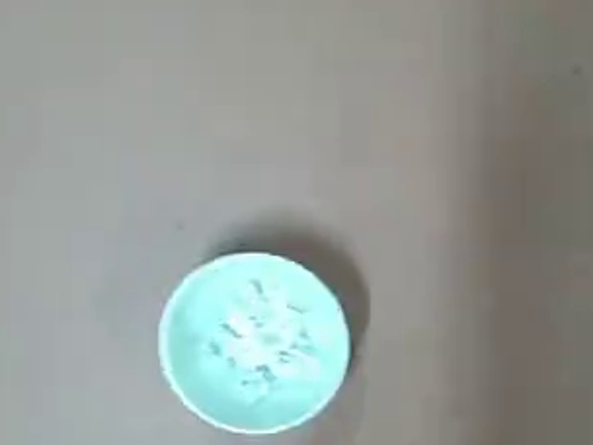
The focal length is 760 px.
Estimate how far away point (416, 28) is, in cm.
57.4
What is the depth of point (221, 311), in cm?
57.9
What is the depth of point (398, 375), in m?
0.611
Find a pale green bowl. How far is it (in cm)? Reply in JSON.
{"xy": [252, 328], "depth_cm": 58.3}
